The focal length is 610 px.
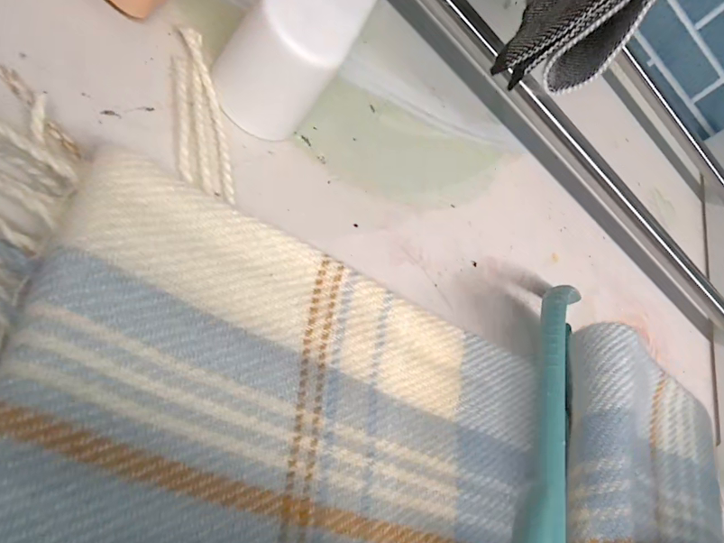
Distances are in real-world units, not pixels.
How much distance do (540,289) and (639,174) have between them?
209 mm

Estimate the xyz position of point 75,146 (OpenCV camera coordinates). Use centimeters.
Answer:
(-7.9, -3.2, 21.2)

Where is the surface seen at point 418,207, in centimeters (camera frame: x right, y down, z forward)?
(2.8, -2.6, 29.0)

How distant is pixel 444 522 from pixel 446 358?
59 millimetres

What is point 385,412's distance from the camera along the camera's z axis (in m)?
0.210

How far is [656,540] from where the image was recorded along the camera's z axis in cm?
20.0

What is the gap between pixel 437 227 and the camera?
0.957 feet

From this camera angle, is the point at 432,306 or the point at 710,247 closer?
the point at 432,306

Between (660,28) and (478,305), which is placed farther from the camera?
(660,28)

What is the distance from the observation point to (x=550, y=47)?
0.238 metres

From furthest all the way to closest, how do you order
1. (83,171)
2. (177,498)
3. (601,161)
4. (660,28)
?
(660,28)
(601,161)
(83,171)
(177,498)

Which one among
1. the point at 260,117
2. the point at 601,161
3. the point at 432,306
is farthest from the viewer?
the point at 601,161

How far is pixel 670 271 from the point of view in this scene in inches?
14.63

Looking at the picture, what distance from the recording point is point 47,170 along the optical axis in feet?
0.668

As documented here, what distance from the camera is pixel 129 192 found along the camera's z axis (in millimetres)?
198

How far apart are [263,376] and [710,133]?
23.87 inches

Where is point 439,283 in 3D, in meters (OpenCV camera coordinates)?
(0.036, 0.006, 0.278)

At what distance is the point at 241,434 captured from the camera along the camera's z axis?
0.181 m

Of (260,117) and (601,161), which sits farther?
(601,161)

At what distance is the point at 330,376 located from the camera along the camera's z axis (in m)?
0.204

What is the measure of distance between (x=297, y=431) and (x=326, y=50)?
0.122 meters

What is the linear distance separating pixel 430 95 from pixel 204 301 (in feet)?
0.605

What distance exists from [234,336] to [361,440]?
4.9cm
